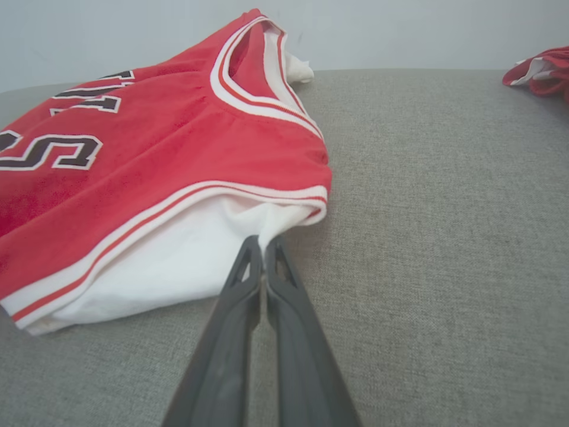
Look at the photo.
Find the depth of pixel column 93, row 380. 12.5 cm
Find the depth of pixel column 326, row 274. 15.0 cm
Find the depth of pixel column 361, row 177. 19.7 cm
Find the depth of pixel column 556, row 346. 11.6 cm
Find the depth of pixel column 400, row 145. 21.9 cm
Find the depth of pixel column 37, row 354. 13.7 cm
